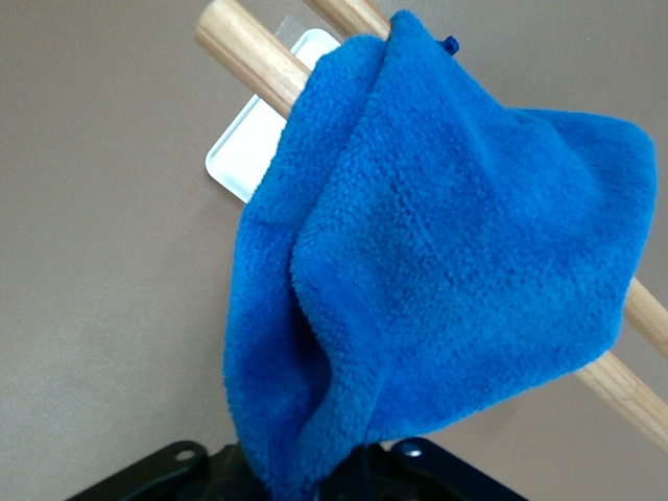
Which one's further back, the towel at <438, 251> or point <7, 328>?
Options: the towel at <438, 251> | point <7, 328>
point <7, 328>

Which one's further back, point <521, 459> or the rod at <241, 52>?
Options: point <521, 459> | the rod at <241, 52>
point <521, 459>

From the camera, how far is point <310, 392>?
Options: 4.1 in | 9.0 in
4.1 in

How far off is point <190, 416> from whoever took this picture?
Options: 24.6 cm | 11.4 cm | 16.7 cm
24.6 cm

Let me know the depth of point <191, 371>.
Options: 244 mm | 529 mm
244 mm

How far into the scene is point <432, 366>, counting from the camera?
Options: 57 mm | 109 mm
109 mm

